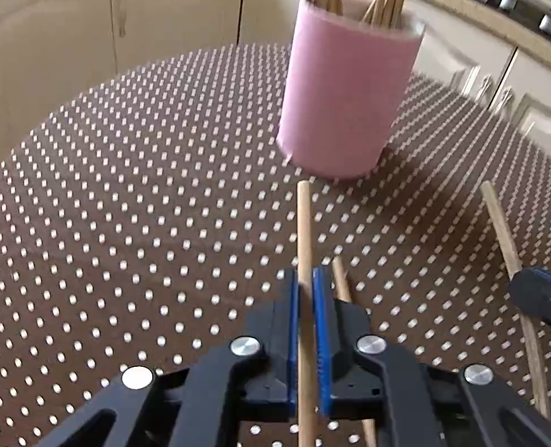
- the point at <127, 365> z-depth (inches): 5.7
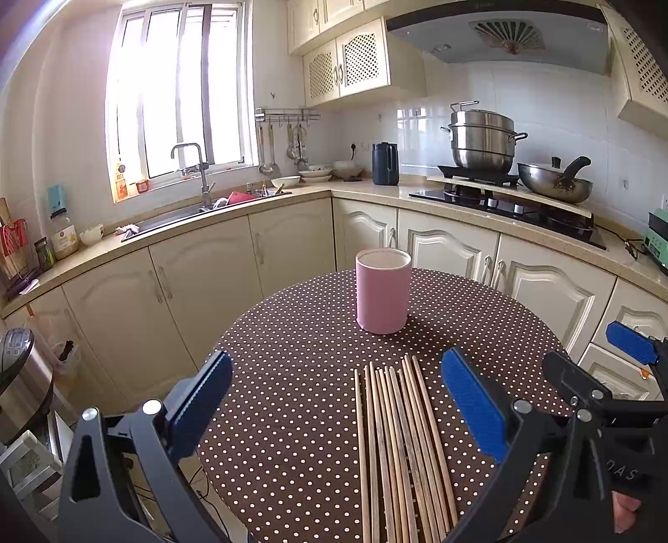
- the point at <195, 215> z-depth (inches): 36.8
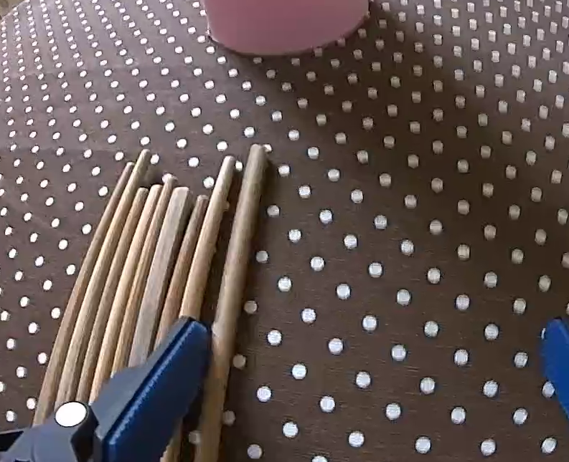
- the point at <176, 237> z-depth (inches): 5.6
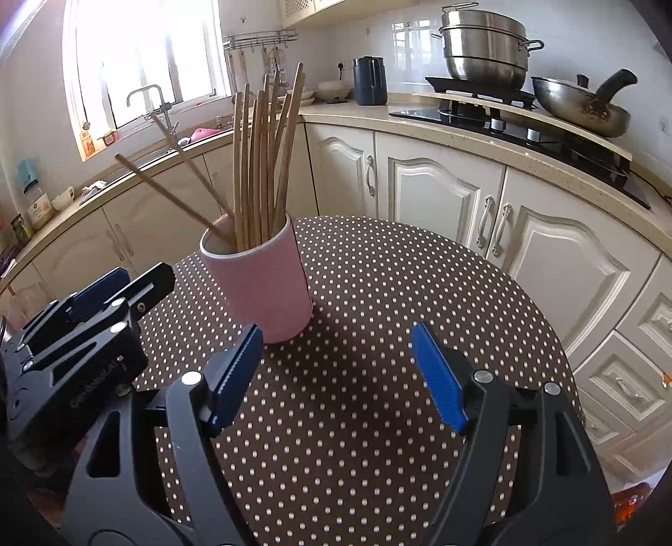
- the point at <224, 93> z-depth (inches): 47.0
